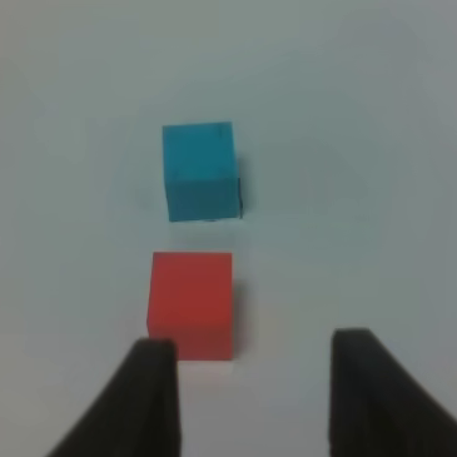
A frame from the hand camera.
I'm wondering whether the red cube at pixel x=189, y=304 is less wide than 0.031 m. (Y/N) N
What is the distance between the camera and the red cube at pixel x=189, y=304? Around 366 mm
